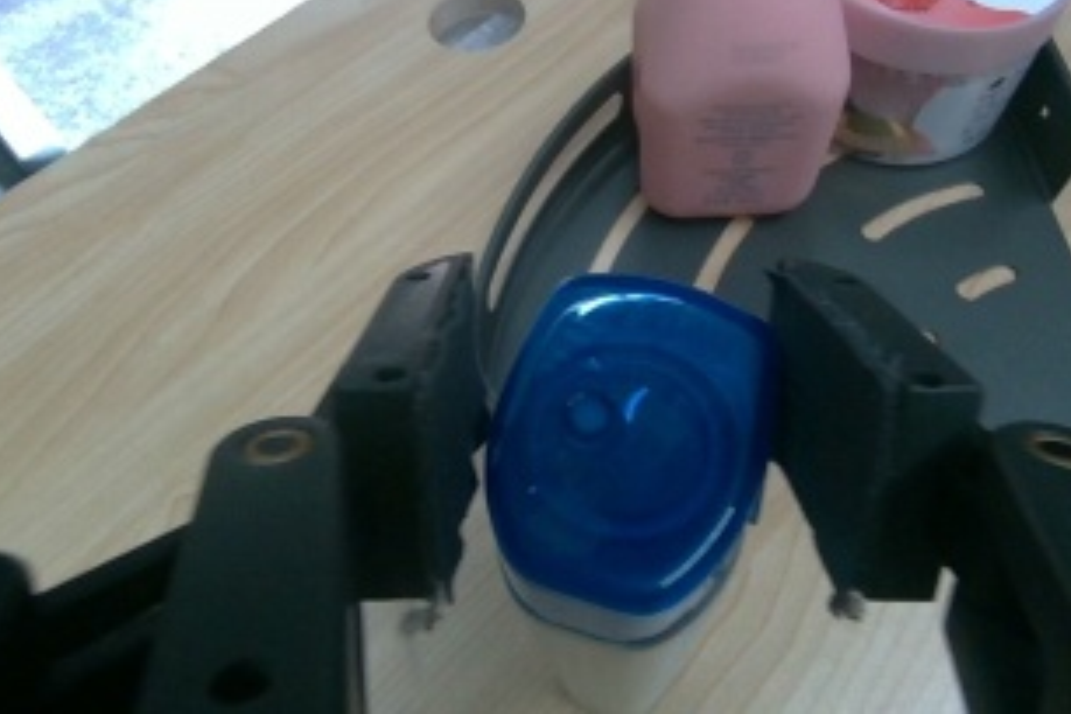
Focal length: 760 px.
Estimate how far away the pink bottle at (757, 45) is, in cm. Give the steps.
Physical span ≈ 6.7 cm
Endpoints: (635, 45), (845, 45)
Span in pixels = 845 − 635 = 210 px
Depth = focal length × physical span / span in pixels = 760 × 6.7 / 210 = 24.2 cm
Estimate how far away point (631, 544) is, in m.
0.090
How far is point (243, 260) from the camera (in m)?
0.313
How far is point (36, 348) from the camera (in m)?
0.297
